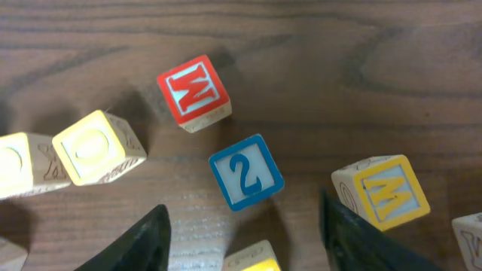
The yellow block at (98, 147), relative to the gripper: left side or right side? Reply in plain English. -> With respect to the fingers, the yellow block at (98, 147) is located on the left.
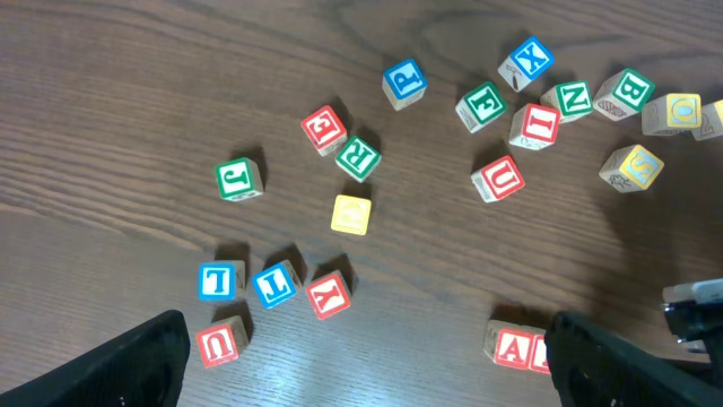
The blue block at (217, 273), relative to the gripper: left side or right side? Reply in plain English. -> With respect to the fingers, the blue block at (217, 273) is located on the left.
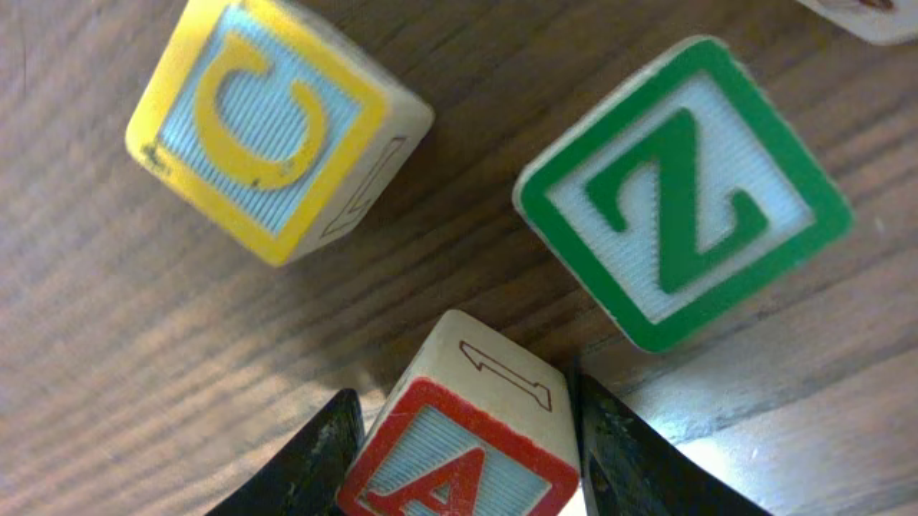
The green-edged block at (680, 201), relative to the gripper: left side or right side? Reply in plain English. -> With respect to the fingers, the green-edged block at (680, 201) is located on the right.
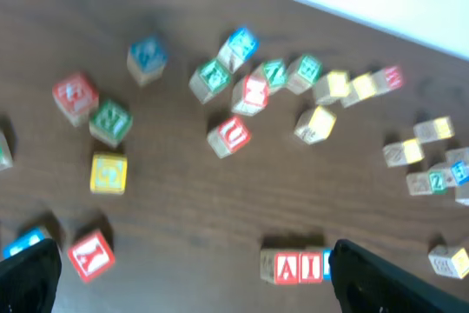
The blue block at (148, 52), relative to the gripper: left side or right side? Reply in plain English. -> With respect to the fingers, the blue block at (148, 52) is located on the left.
